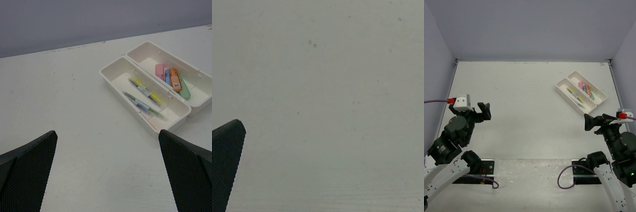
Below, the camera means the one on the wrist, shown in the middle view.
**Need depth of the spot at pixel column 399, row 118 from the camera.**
About 464 millimeters.

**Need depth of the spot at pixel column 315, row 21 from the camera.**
About 547 millimeters.

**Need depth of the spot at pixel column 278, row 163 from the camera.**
About 419 millimeters.

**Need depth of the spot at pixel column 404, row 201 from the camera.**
About 404 millimeters.

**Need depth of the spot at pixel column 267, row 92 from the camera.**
About 469 millimeters.

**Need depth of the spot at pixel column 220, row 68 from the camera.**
About 485 millimeters.

